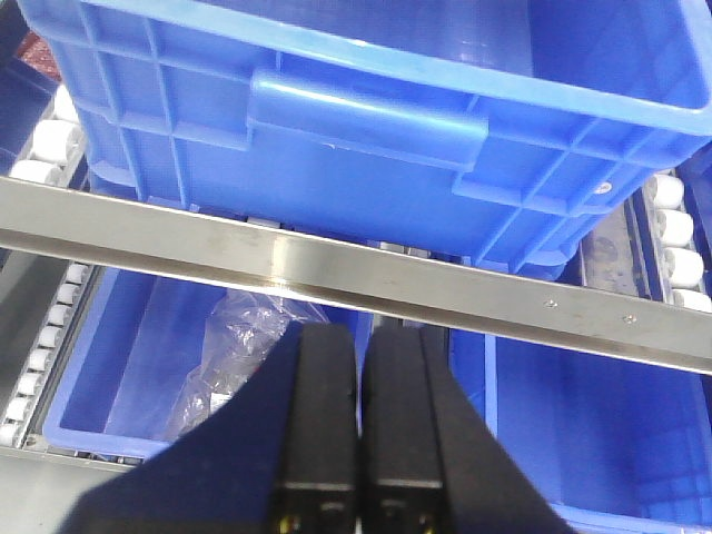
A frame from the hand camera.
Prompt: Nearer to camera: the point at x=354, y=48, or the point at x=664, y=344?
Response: The point at x=354, y=48

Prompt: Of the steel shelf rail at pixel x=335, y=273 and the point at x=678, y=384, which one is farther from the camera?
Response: The point at x=678, y=384

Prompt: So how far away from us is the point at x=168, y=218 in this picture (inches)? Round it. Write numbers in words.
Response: Thirteen inches

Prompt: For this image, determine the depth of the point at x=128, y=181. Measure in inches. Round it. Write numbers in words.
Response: Thirteen inches

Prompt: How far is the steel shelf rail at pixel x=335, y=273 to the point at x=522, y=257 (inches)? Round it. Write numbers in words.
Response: Five inches

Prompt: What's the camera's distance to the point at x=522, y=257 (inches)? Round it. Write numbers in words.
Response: Thirteen inches

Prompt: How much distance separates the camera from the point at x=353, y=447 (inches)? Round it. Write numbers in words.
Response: Three inches

